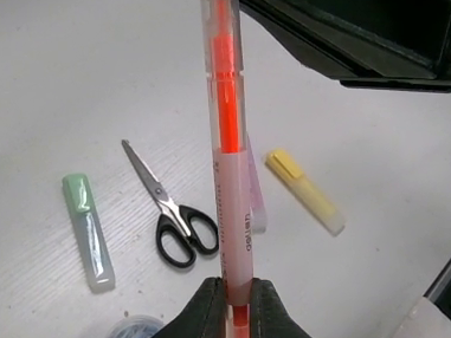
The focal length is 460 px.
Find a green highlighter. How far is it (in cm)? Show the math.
Position in the image: (100, 274)
Opposite edges: (72, 173), (104, 291)
Apparent size = √((104 − 72)² + (291 − 173)²) = 122 px
Physical size ≈ 12.1 cm
Distance from the camera = focal length × physical size ÷ apparent size = 460 × 12.1 ÷ 122 = 45.6 cm
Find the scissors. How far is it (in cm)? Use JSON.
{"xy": [176, 218], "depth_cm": 47.1}
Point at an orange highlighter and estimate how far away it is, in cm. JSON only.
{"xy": [221, 24], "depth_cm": 11.4}
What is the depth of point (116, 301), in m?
0.43
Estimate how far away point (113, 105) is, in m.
0.51
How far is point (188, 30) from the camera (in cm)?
58.2
